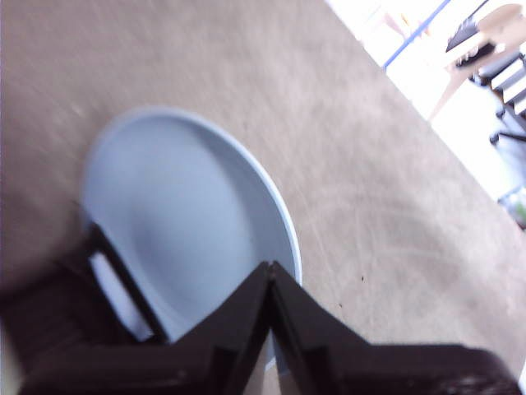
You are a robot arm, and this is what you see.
Approach-axis distance from fingertips to the blue plate seen at (182,206), please. In meters, please. Number only.
0.163

Approach-axis distance from fingertips to the rack seen at (49,305), please. In meters, please. Number only.
0.154

Is the rack seen at (49,305) leftward or rightward of the gripper?
left

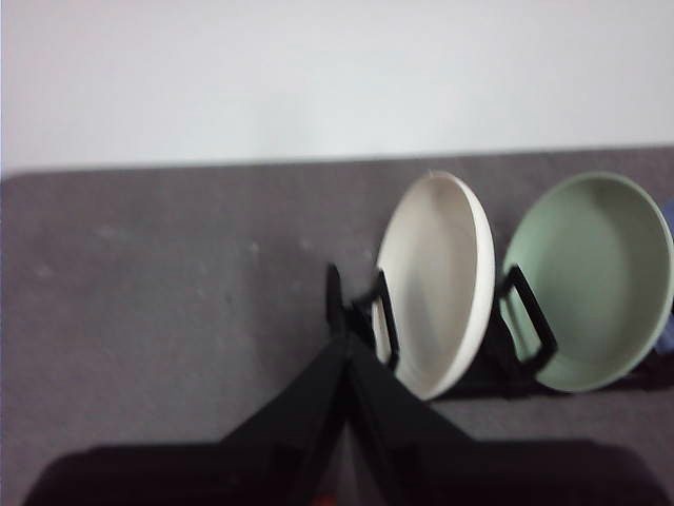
Approach-axis distance from fingertips to the cream-white plate seen at (438,279), please. In meters, please. Number only.
0.301

Is the cream-white plate seen at (438,279) leftward or rightward of the gripper?
right

